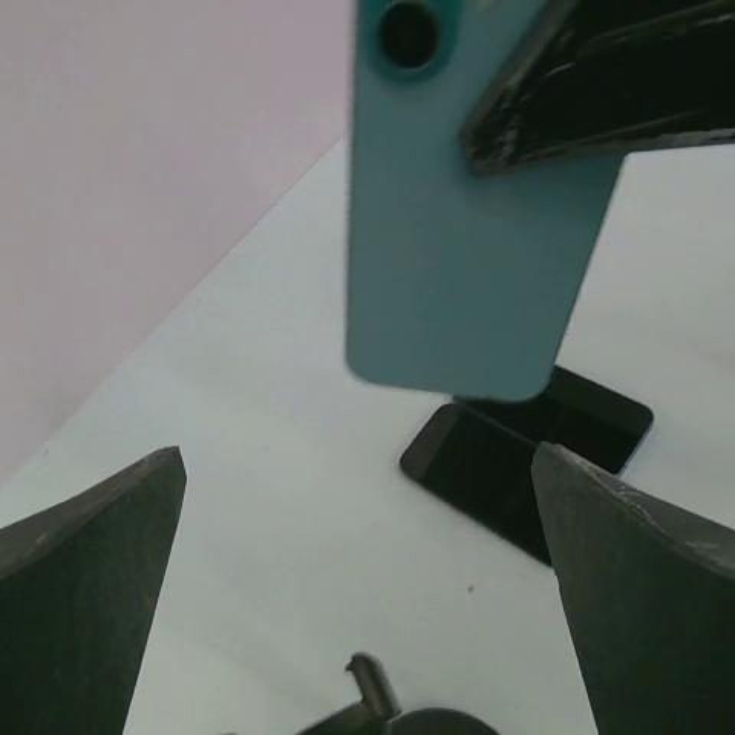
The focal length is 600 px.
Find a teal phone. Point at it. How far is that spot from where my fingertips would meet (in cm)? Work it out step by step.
Where the fingertips would meet: at (365, 443), depth ≈ 14.9 cm
Teal phone: at (467, 264), depth ≈ 17.3 cm
Ahead = object depth − fingertip depth = 17.3 − 14.9 = 2.4 cm
Right of the fingertips ≈ 2.9 cm
Down from the fingertips ≈ -4.9 cm
Straight-line distance = √(ahead² + right² + down²) = √(2.4² + 2.9² + (-4.9)²) = 6.2 cm
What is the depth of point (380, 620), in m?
0.414
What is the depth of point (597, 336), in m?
0.496
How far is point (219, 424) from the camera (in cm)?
56.4
